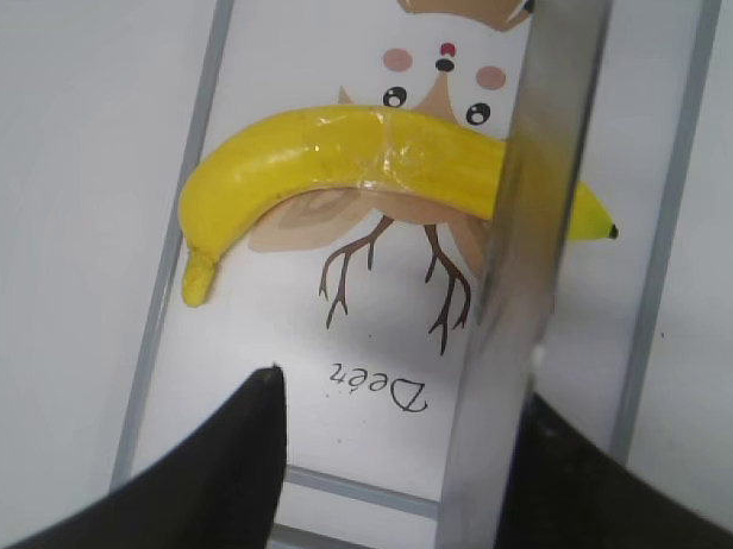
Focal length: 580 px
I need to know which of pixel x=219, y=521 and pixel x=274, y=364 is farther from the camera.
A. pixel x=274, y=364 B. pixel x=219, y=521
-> A
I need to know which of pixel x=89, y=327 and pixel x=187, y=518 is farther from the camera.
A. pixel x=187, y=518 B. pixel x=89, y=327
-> B
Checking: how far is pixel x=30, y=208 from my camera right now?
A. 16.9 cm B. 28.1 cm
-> B
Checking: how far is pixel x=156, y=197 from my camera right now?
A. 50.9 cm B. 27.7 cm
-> B
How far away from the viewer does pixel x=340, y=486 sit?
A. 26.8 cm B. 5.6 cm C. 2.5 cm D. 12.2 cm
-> A
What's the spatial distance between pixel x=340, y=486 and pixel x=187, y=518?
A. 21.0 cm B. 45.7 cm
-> A
